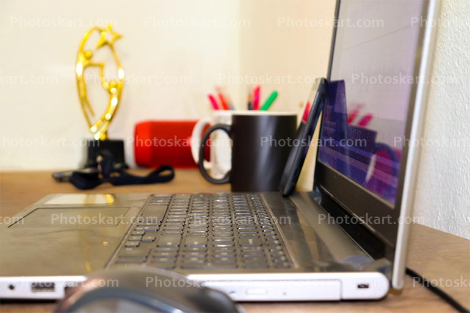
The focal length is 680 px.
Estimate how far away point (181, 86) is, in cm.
100.5
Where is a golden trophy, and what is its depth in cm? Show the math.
Position in the image: (110, 91)
Edges: (96, 165), (97, 27)
Size in the image = √((97 − 96)² + (165 − 27)²) = 138 px
Actual size ≈ 18.6 cm
Distance from the camera = focal length × actual size ÷ size in the image = 680 × 18.6 ÷ 138 = 91.7 cm
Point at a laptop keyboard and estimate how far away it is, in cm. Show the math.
Position in the image: (204, 233)
Edges: (129, 233), (280, 237)
Size in the image = √((280 − 129)² + (237 − 233)²) = 151 px
Actual size ≈ 11.1 cm
Distance from the camera = focal length × actual size ÷ size in the image = 680 × 11.1 ÷ 151 = 50.0 cm
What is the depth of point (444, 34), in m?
0.547
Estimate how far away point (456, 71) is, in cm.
53.4
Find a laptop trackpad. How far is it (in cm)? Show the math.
Position in the image: (73, 218)
Edges: (10, 226), (126, 213)
Size in the image = √((126 − 10)² + (226 − 213)²) = 117 px
Actual size ≈ 9.6 cm
Distance from the camera = focal length × actual size ÷ size in the image = 680 × 9.6 ÷ 117 = 55.8 cm
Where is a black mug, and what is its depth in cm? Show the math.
Position in the image: (255, 149)
Edges: (224, 182), (288, 113)
Size in the image = √((288 − 224)² + (182 − 113)²) = 94 px
Actual size ≈ 9.7 cm
Distance from the camera = focal length × actual size ÷ size in the image = 680 × 9.7 ÷ 94 = 70.2 cm
